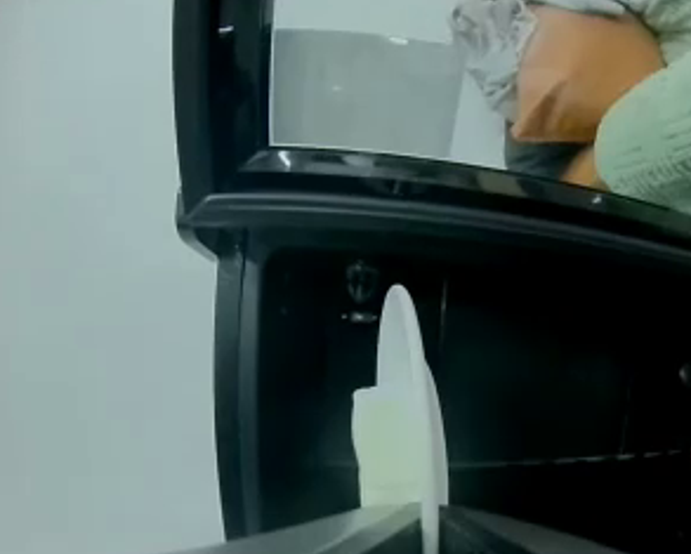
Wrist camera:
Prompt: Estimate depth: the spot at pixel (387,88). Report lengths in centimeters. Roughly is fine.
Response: The distance between the lens and the spot at pixel (387,88) is 20 centimeters.

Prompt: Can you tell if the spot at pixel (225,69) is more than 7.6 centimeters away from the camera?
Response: Yes

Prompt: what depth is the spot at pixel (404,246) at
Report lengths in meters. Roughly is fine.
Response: The spot at pixel (404,246) has a depth from the camera of 0.22 meters.

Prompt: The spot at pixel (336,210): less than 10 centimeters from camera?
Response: No

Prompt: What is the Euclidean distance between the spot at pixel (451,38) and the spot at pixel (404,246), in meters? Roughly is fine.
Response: Going straight from the spot at pixel (451,38) to the spot at pixel (404,246) covers 0.74 meters.

